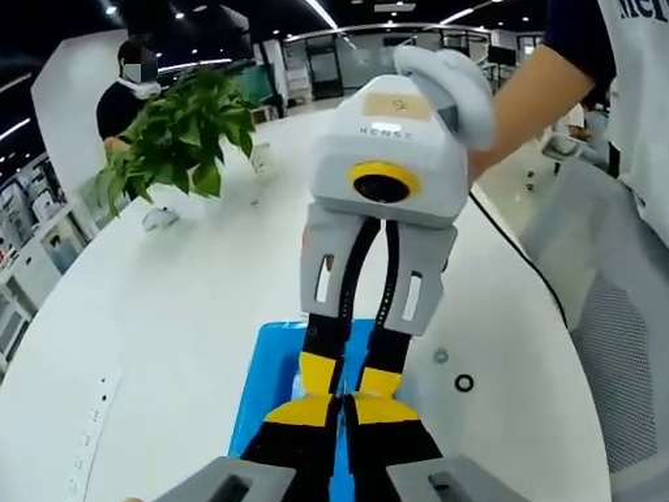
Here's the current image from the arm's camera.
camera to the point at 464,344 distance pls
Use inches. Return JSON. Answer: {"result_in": 9.9}
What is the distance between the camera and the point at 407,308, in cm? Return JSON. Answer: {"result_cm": 13.8}
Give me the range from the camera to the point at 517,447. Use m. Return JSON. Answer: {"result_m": 0.152}
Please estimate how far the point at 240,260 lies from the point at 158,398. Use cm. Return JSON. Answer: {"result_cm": 25.3}
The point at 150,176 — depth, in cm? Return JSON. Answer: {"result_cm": 42.1}
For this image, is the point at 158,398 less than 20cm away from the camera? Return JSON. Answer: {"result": false}
